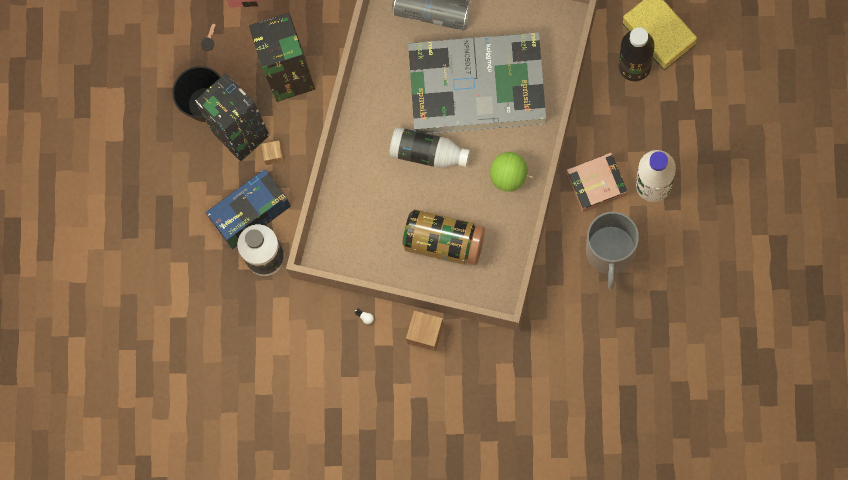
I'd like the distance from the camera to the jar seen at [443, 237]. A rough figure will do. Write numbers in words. Twelve feet.
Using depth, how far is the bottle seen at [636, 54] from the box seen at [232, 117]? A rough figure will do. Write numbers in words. Two feet.
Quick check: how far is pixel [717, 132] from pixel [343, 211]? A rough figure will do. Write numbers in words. Two feet.
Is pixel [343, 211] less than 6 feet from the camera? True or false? False.
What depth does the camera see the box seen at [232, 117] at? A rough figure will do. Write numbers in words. Twelve feet.
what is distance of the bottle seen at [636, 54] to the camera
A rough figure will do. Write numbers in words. Twelve feet.
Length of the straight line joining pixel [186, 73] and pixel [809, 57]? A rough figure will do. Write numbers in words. Four feet.
